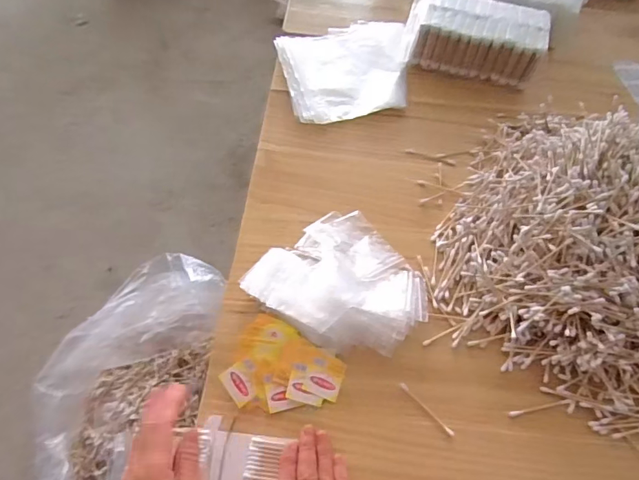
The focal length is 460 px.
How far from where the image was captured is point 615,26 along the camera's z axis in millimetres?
735

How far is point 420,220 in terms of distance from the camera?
22.65 inches

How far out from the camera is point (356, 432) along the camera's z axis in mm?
457

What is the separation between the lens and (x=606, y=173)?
0.52 meters

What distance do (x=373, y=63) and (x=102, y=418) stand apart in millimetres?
735

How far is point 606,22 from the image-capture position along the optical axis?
2.429 feet

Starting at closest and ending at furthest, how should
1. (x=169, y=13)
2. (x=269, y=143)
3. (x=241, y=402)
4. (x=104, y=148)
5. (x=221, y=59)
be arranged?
(x=241, y=402) < (x=269, y=143) < (x=104, y=148) < (x=221, y=59) < (x=169, y=13)

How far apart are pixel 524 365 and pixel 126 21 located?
1513 millimetres

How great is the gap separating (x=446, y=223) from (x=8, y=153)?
1121mm

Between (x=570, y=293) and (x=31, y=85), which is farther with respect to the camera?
(x=31, y=85)

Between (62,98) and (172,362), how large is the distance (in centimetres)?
84.3

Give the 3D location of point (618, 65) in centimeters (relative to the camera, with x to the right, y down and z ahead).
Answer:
(47.4, -27.7, 72.6)

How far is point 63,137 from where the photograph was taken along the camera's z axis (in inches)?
46.92

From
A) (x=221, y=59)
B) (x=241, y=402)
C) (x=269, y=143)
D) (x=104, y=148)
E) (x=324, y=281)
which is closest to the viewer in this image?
(x=241, y=402)

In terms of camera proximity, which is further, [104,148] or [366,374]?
[104,148]

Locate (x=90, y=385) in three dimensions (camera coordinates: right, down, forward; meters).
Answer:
(-0.397, 0.253, 0.797)

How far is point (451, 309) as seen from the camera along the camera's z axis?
1.685ft

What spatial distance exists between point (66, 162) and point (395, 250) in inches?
38.50

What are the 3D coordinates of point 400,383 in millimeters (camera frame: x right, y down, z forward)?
(83, 148, 471)

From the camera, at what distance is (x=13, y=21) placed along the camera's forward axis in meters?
1.43

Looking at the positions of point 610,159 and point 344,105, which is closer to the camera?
point 610,159

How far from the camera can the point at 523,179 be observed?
548 mm

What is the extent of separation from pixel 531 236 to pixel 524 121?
0.701 feet
